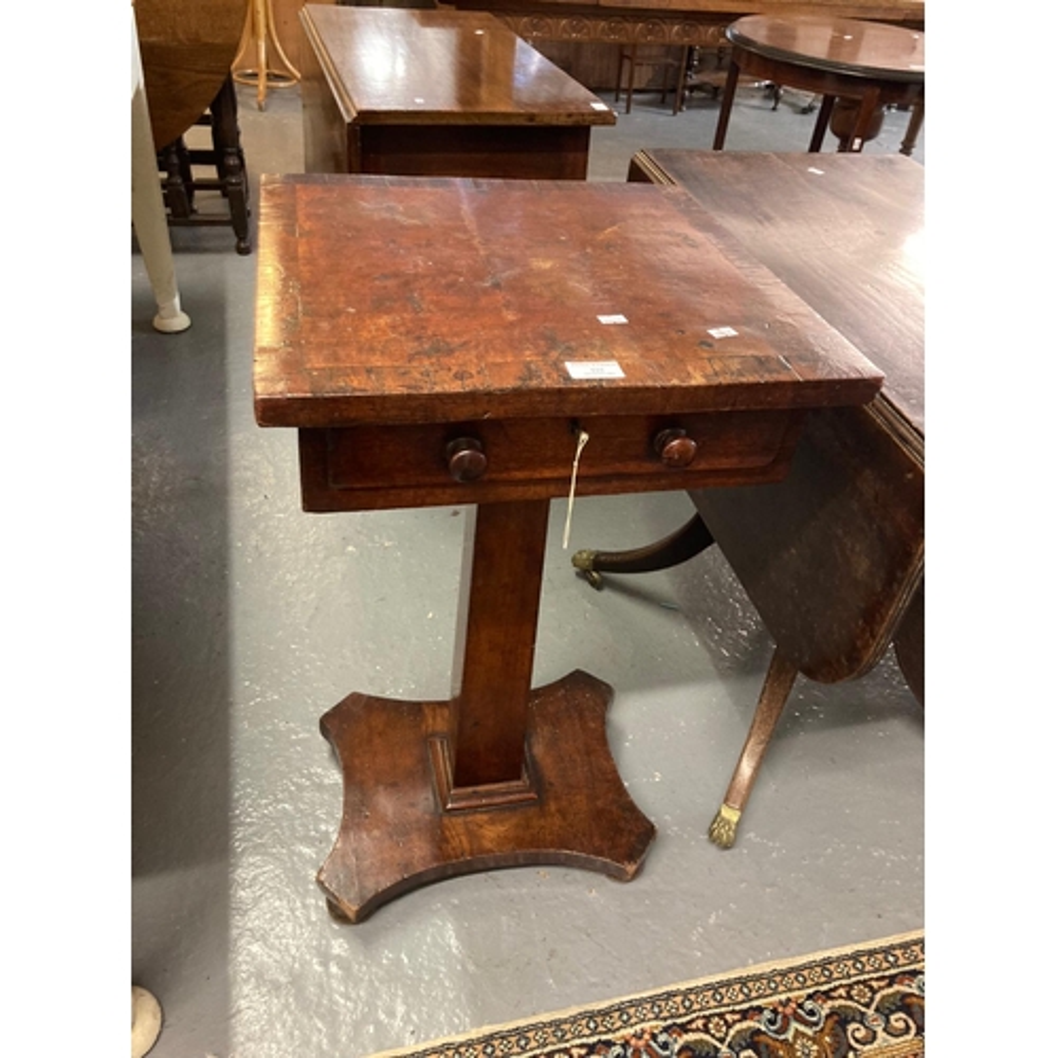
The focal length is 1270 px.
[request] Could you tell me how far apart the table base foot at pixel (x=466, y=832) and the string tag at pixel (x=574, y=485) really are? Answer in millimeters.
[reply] Approximately 519 millimeters
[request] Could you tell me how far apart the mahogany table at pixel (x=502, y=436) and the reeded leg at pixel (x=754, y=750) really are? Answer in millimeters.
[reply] Approximately 647 millimeters
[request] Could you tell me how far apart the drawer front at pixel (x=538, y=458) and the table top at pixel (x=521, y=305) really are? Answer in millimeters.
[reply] Approximately 126 millimeters
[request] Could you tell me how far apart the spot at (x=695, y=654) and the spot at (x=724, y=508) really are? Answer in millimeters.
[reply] Approximately 304 millimeters
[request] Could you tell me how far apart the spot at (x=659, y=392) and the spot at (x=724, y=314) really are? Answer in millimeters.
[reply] Approximately 139 millimeters
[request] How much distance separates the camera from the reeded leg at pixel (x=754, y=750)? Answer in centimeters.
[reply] Approximately 149.0 centimeters
